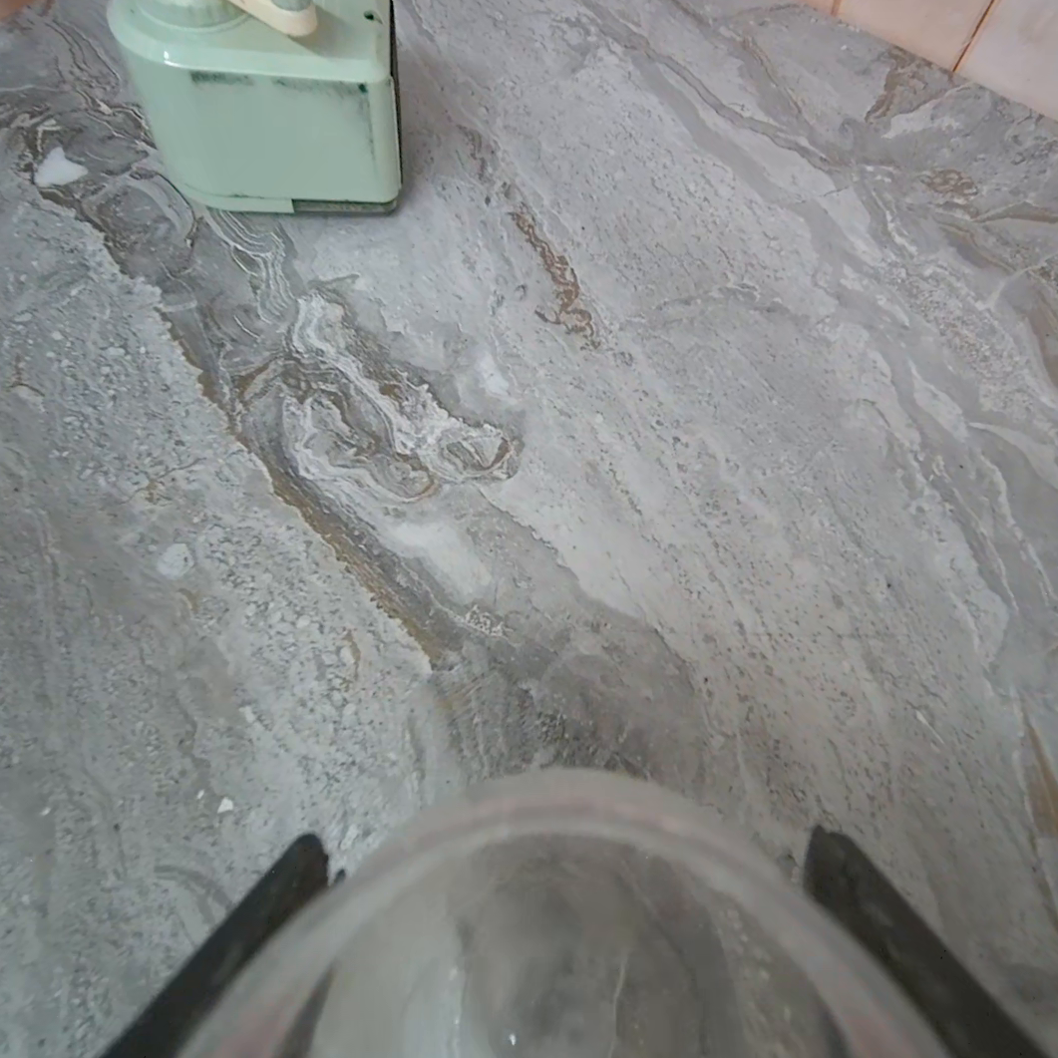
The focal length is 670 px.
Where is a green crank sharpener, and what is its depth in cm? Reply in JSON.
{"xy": [259, 46], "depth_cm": 20.6}
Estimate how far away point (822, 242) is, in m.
0.274
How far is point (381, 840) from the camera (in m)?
0.174
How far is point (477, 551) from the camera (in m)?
0.209
